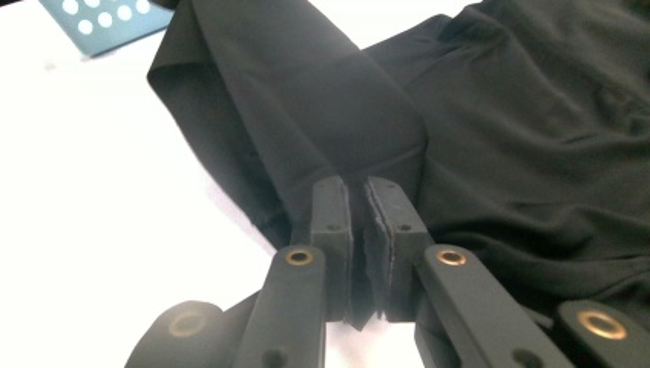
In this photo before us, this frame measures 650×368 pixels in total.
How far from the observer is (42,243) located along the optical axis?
0.568 feet

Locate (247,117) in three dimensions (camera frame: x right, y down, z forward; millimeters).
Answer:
(-32, -28, 140)

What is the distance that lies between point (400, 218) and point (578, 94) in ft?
0.564

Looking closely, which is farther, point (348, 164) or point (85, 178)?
point (85, 178)

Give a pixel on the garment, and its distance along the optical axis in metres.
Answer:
(307, 108), 0.147 metres

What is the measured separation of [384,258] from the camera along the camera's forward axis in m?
0.078

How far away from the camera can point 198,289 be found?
0.151 metres

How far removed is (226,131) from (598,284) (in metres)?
0.158

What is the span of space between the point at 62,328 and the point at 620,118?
0.286m

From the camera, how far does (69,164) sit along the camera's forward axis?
20.4 cm

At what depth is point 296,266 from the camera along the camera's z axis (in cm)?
6.6

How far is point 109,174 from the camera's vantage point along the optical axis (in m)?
0.196

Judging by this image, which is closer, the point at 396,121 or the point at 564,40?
the point at 396,121

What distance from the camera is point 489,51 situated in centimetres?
20.9

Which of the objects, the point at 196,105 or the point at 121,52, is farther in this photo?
the point at 121,52

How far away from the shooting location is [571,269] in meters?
0.116

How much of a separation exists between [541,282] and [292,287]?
10.0 cm

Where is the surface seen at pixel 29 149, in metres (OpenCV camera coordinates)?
(-0.191, -0.022, 0.214)
